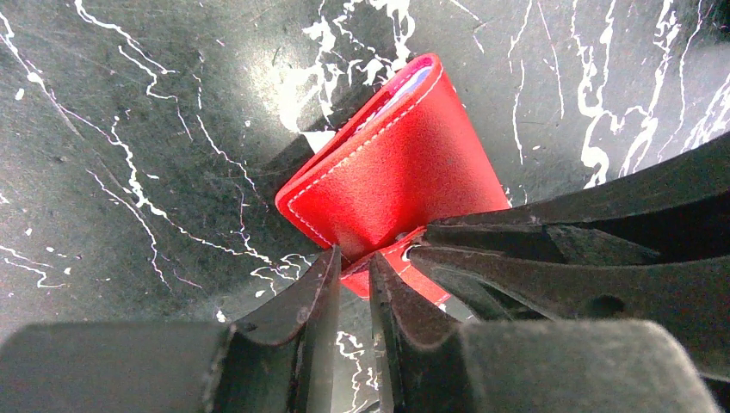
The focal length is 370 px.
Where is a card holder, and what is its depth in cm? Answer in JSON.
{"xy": [397, 168], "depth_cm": 13.2}
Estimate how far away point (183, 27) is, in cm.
9.8
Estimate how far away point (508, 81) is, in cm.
15.8
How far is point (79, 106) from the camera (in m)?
0.097
